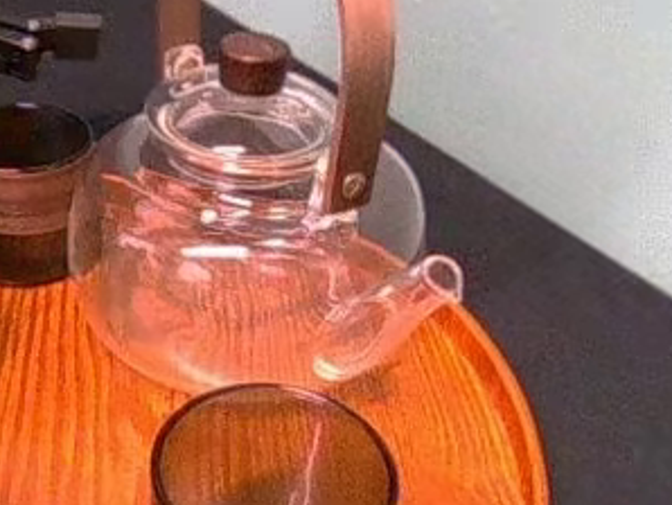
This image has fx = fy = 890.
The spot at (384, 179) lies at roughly 34.2 cm from the camera.
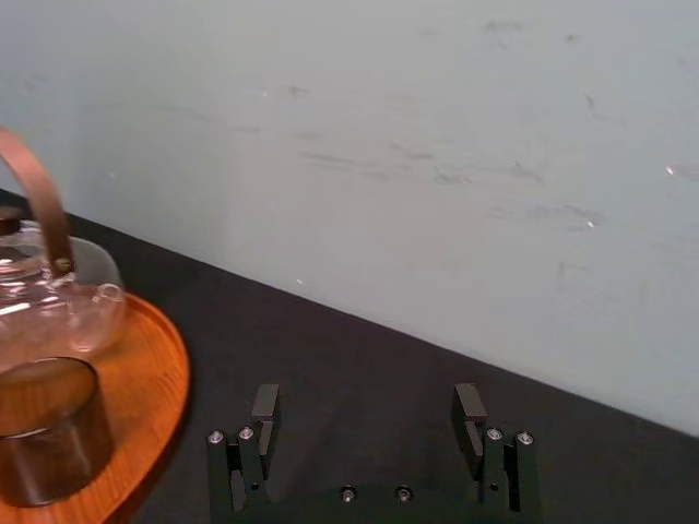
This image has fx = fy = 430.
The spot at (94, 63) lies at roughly 50.0 cm from the camera.
